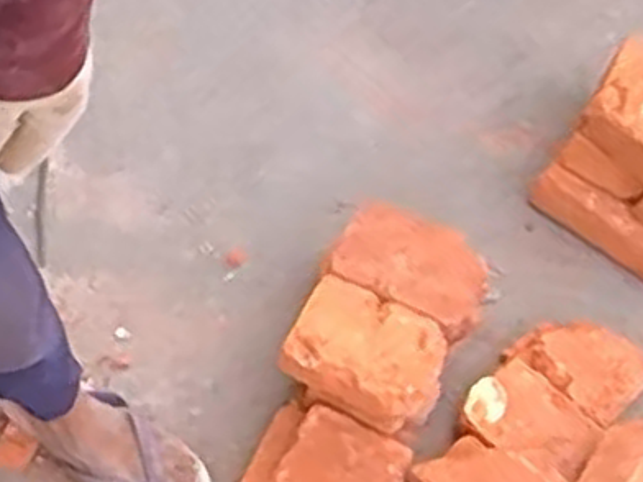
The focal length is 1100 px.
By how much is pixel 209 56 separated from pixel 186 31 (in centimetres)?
4.8

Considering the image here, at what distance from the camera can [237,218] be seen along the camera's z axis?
1340 mm

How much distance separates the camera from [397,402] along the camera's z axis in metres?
1.071

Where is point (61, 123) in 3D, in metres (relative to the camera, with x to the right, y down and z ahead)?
(-0.145, -0.066, 0.610)

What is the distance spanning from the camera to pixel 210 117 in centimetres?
141.5

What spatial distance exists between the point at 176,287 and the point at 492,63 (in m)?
0.533

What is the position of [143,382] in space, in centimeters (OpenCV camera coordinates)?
(-19.3, 15.4, 118.3)

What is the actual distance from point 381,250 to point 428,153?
331 mm

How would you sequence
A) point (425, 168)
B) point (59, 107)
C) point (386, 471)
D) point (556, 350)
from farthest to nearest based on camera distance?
point (425, 168) > point (556, 350) > point (386, 471) > point (59, 107)

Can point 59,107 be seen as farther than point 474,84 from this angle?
No

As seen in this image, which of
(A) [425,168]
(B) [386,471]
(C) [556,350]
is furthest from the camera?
(A) [425,168]

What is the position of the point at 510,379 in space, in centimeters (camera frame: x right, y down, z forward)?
(20.2, 15.0, 122.0)

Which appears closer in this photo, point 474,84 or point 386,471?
point 386,471

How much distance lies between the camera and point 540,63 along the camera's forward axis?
59.39 inches

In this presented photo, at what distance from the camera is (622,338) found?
126.4 centimetres

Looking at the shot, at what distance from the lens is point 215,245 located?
132.6 cm

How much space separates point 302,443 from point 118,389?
0.220 metres

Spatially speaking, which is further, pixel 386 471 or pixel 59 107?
pixel 386 471

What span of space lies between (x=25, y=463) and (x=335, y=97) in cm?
64.2

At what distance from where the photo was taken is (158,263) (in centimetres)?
129.0

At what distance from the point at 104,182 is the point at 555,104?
58.6 centimetres

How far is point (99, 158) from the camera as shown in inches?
52.43

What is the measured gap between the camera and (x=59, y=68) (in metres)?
0.572
